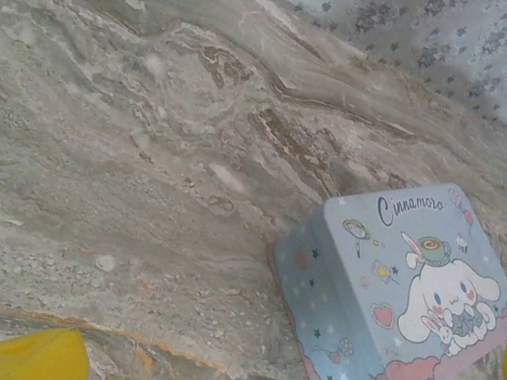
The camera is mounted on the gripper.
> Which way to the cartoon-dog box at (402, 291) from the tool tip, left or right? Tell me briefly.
Compared with the jaws, the cartoon-dog box at (402, 291) is off to the right.
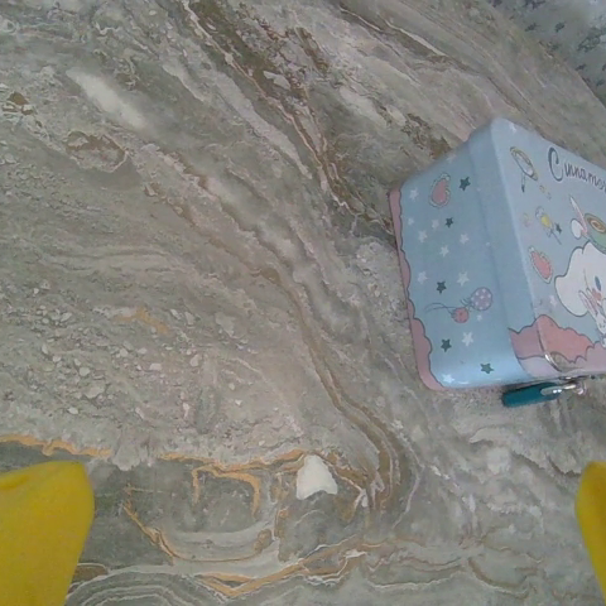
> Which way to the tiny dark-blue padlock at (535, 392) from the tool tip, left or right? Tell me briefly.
Compared with the jaws, the tiny dark-blue padlock at (535, 392) is off to the right.
